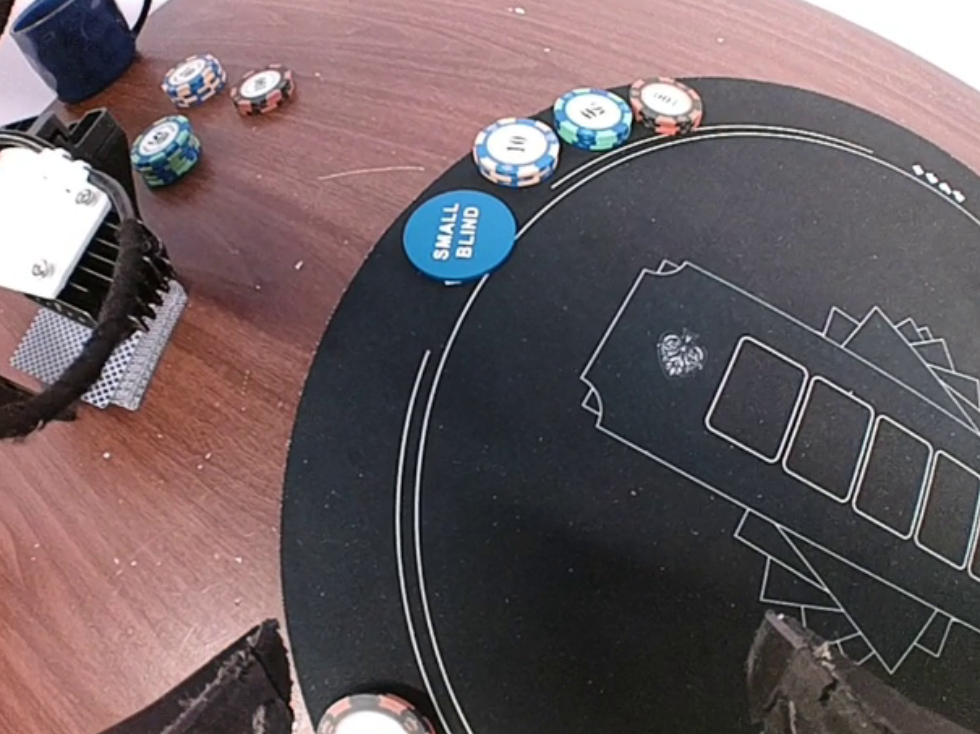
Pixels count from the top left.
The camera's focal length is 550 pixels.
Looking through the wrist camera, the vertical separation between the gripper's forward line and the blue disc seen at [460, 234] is 4.7 cm up.
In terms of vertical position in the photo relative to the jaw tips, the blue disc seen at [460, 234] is further up.
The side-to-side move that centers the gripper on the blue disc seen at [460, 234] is 2.6 cm left.
